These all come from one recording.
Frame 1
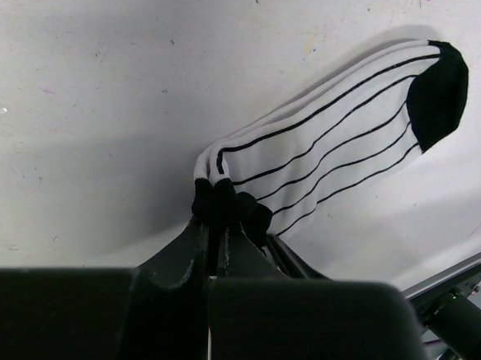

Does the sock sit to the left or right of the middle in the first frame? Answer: Right.
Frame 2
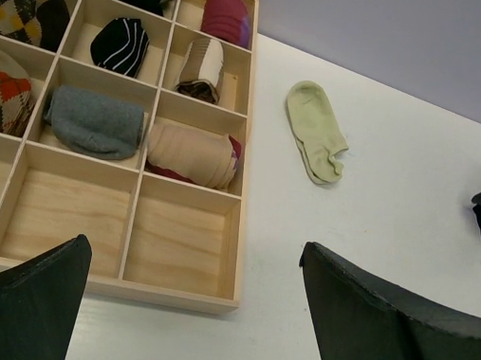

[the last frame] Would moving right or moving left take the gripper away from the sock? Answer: Left.
